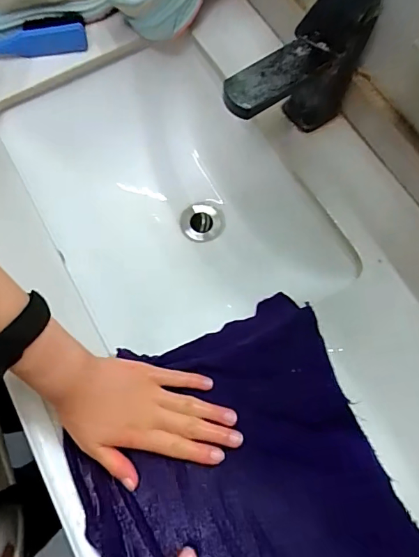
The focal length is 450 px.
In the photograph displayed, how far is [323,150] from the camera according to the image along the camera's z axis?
1.675 ft

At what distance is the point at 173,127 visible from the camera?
608mm

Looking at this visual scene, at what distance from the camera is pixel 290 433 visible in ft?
1.389

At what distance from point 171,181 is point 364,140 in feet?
0.887

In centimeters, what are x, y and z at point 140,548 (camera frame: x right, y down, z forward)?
(-5.9, 23.0, 39.2)

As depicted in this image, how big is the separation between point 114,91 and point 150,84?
0.048 metres

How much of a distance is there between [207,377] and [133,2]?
0.420m

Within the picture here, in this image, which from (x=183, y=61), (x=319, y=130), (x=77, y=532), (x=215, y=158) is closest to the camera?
(x=77, y=532)

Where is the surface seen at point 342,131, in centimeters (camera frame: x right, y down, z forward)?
(14.7, -16.3, 49.9)

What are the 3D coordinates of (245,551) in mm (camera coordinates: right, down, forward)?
(30, 233, 397)

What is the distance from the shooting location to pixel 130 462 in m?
0.403

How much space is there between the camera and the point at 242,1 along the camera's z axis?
0.547 meters

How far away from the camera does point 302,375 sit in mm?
440

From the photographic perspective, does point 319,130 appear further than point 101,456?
Yes

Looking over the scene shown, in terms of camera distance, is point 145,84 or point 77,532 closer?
point 77,532

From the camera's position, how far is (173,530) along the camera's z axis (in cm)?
39.9

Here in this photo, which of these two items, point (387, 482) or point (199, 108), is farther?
point (199, 108)

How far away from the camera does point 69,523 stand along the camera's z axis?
386 millimetres

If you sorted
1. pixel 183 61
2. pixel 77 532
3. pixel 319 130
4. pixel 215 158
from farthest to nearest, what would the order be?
pixel 215 158 > pixel 183 61 > pixel 319 130 > pixel 77 532

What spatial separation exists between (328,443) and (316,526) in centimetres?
6.8

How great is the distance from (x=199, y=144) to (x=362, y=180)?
0.241m

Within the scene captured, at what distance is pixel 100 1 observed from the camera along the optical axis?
529 millimetres

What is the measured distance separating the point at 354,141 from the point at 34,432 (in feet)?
1.441
